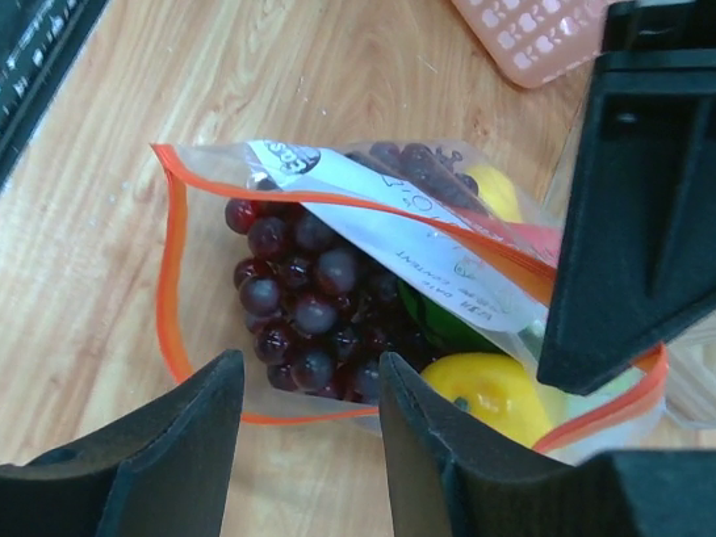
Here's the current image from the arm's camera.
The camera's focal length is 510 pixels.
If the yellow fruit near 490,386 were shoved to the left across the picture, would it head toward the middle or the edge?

The middle

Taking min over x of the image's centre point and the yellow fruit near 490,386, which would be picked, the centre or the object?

The centre

